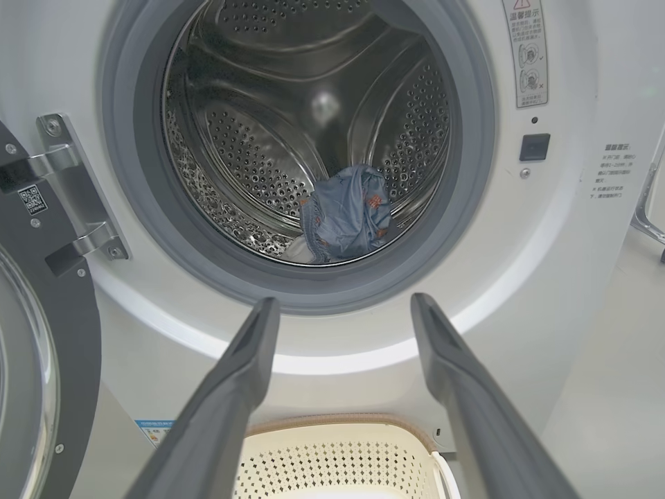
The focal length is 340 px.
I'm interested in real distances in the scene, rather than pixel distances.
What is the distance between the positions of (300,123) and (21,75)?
16.62 inches

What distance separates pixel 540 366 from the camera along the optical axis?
0.40 meters

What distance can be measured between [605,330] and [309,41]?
3.035ft

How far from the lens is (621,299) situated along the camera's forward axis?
0.91 meters

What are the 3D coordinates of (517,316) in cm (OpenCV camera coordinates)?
(20.4, 7.4, 36.5)

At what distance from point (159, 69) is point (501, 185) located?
320mm

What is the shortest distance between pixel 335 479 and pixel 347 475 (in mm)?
19

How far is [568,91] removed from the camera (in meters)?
0.26

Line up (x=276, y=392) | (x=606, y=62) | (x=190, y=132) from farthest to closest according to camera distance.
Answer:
(x=190, y=132)
(x=276, y=392)
(x=606, y=62)

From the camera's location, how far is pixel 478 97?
27.1 cm

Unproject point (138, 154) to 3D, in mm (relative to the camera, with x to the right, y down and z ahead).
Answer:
(-172, -85, 307)

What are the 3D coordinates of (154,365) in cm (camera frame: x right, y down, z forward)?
(-22.3, 14.7, 42.1)

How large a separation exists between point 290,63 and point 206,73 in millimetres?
151

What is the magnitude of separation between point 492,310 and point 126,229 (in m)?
0.40

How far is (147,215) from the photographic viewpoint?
336 millimetres

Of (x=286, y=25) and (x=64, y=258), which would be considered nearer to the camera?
(x=64, y=258)

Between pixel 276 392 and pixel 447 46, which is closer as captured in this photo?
pixel 447 46

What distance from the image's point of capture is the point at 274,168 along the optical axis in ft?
2.26

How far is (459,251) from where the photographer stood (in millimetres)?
337

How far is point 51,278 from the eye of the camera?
0.927 ft

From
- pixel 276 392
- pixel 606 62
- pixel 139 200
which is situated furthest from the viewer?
pixel 276 392

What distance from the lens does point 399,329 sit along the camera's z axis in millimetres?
400

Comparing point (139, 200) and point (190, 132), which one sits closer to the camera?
point (139, 200)
